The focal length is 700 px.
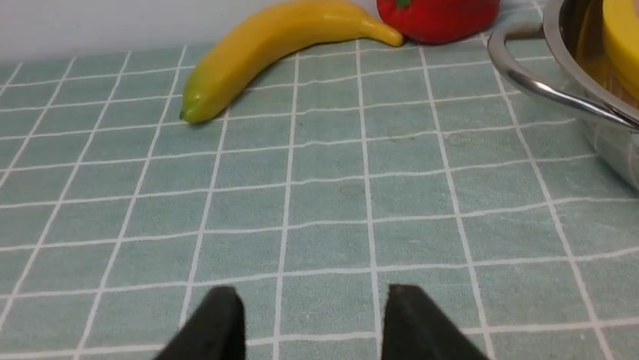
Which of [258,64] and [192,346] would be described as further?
[258,64]

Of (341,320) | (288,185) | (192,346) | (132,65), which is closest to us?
(192,346)

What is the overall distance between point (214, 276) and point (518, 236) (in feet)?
0.467

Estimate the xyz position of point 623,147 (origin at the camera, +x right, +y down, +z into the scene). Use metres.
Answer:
(0.135, -0.015, 0.315)

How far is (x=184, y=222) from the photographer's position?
36.0cm

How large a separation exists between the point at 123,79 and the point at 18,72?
8.7 centimetres

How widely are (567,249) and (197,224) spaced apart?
179mm

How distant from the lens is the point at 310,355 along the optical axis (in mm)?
286

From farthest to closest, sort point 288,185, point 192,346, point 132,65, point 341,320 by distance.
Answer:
point 132,65, point 288,185, point 341,320, point 192,346

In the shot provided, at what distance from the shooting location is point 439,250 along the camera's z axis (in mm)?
324

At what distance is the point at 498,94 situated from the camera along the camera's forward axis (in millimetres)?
421

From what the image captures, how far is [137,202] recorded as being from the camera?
0.377 metres

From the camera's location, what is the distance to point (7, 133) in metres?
0.444

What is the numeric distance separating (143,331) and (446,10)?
278 mm

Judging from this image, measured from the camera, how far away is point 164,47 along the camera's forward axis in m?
0.520

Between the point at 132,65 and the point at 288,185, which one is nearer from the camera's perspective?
the point at 288,185

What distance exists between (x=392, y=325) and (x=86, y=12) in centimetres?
45.9

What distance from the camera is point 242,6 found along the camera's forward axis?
0.505 metres

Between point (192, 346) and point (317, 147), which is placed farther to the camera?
point (317, 147)

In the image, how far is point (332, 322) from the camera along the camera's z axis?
297 millimetres

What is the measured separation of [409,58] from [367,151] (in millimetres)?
107

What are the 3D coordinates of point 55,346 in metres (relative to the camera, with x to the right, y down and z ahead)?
(-0.115, 0.072, 0.303)

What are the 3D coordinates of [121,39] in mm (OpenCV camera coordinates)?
(-148, -106, 516)
